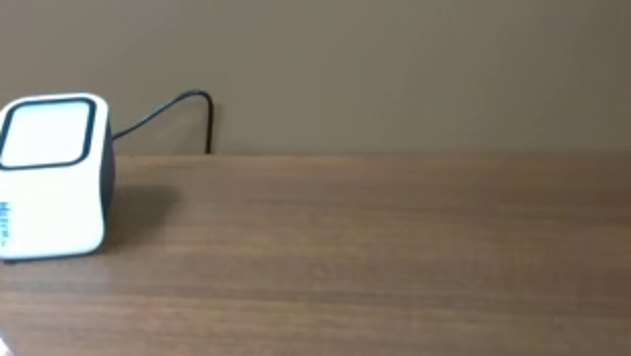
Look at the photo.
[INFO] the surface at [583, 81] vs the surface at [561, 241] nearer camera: surface at [561, 241]
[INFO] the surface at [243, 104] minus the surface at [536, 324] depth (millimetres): 226
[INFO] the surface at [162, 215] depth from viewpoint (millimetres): 537
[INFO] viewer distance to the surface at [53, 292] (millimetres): 441
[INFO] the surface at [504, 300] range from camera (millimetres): 424
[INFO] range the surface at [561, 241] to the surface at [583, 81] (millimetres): 187
